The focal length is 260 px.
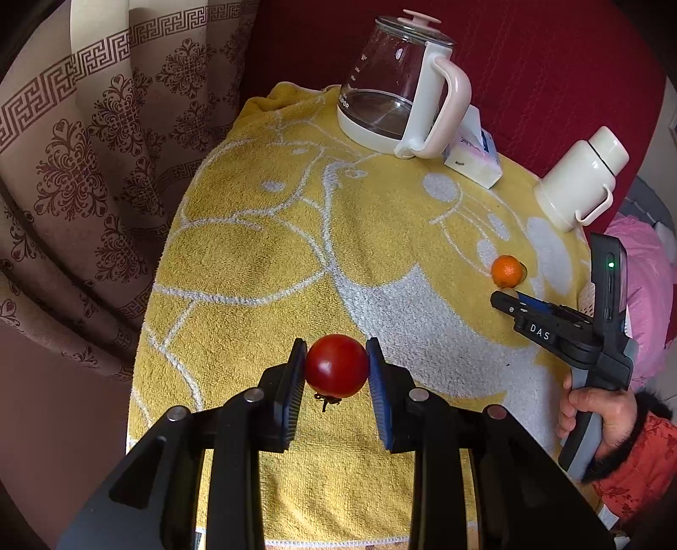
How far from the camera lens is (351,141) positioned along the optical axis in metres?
0.331

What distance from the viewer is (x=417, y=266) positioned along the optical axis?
0.252 meters

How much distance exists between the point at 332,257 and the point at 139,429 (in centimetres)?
22.1

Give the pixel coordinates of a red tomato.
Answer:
(336, 368)

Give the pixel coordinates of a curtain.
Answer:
(84, 169)

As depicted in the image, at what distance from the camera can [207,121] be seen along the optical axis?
0.497 meters

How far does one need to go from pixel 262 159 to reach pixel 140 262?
0.277m

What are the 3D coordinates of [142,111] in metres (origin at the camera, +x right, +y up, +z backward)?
(-0.397, 0.344, -0.338)

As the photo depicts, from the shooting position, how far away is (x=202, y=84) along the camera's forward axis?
0.393m

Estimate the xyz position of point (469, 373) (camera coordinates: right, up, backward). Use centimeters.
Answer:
(12.6, -9.0, -21.3)

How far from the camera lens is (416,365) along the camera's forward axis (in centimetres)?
20.7

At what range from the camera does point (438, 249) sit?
0.269 m

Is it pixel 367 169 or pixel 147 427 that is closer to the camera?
pixel 147 427

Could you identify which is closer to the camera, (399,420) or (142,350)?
(399,420)

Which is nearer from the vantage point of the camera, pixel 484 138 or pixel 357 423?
pixel 357 423

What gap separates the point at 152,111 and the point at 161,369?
533 mm

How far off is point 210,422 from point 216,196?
0.215 meters

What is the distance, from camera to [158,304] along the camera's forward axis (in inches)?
6.92

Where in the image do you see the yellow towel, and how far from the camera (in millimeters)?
[275, 262], 222 millimeters

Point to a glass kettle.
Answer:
(397,93)

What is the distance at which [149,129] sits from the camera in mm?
389
